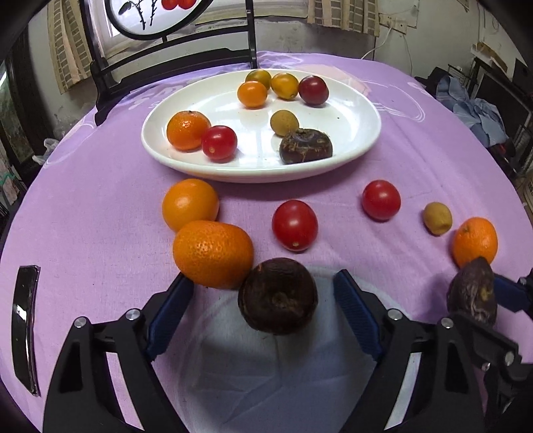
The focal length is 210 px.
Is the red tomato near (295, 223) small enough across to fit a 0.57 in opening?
no
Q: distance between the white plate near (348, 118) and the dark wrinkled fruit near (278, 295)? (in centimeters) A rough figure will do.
21
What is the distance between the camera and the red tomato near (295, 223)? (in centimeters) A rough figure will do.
11
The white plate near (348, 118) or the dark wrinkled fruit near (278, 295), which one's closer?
dark wrinkled fruit
